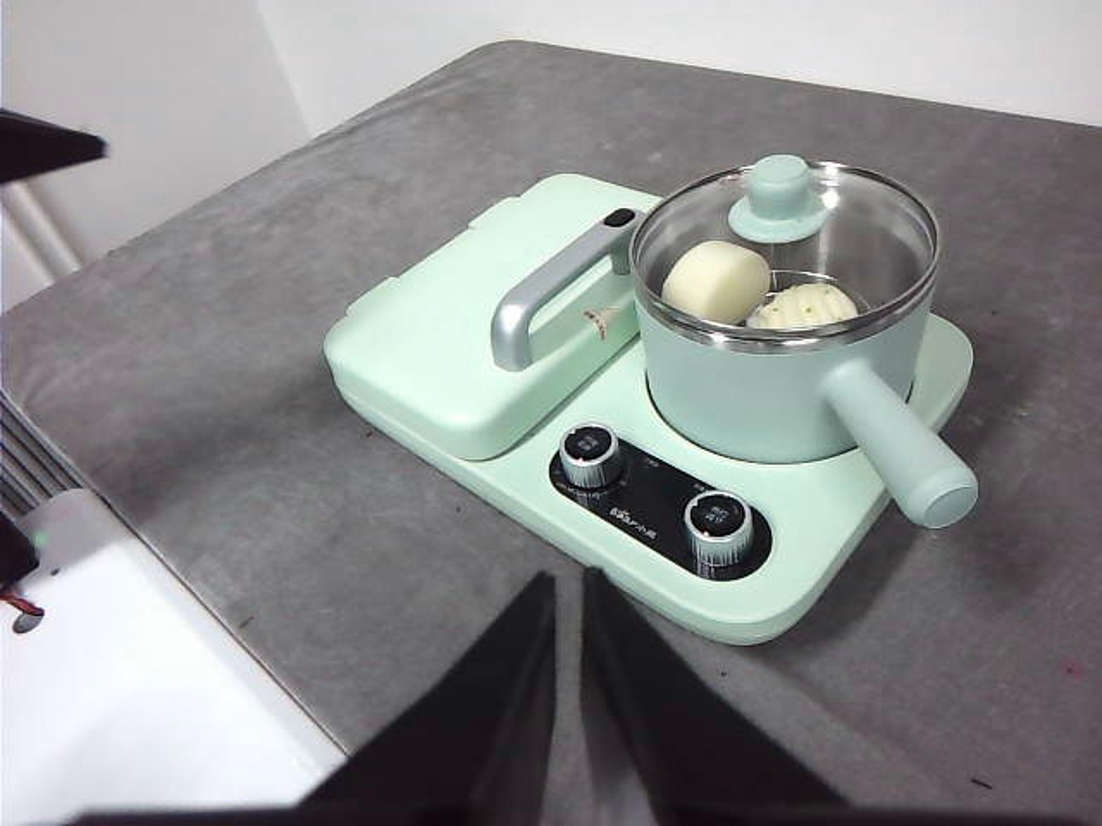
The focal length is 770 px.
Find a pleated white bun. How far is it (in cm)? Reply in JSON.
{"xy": [806, 305], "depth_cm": 40.1}
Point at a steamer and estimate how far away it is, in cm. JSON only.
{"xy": [784, 334], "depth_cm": 35.8}
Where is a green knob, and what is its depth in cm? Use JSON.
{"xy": [777, 193], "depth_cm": 37.4}
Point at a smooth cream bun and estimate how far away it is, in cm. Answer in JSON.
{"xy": [715, 279], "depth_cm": 43.4}
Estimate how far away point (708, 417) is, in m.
0.415
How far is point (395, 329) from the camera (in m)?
0.510
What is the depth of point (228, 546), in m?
0.518
